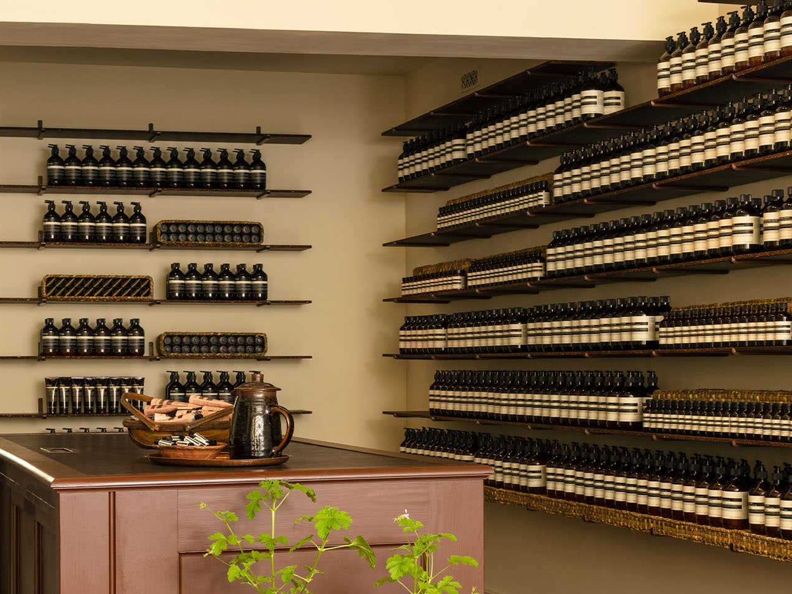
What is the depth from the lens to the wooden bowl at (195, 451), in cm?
340.6
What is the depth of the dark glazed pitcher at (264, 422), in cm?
337.9
